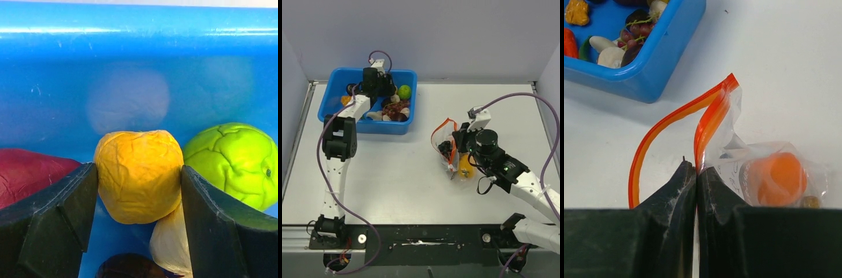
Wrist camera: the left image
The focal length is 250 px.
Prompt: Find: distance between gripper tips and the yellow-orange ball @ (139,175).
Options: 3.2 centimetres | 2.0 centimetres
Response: 2.0 centimetres

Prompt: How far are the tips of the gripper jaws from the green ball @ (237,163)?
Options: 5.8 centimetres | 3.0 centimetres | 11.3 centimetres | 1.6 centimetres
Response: 5.8 centimetres

